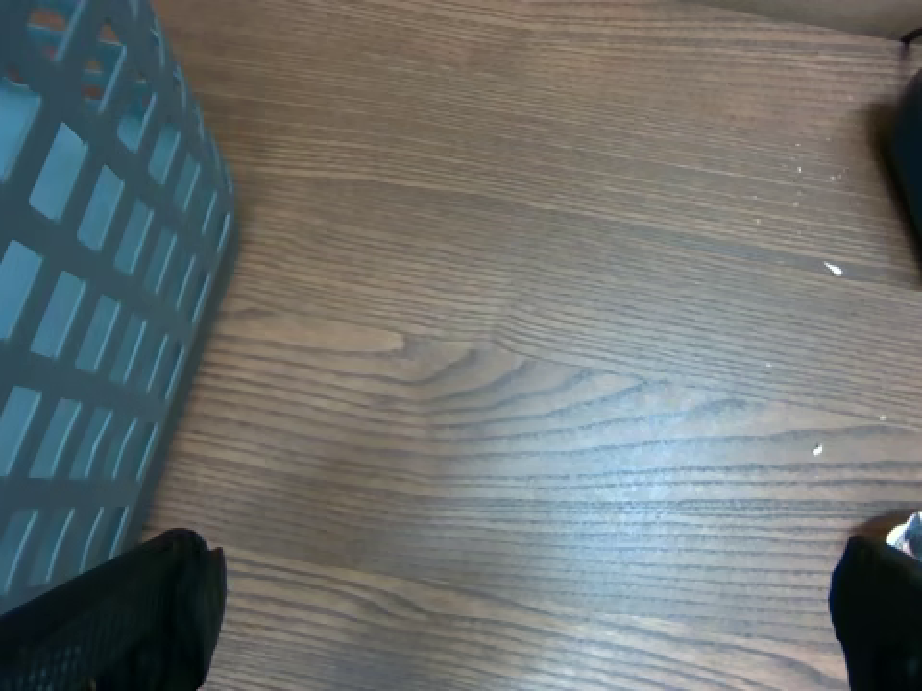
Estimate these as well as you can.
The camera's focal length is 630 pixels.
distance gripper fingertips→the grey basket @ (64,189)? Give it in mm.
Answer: 173mm.
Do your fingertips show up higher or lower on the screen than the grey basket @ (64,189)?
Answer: Lower.
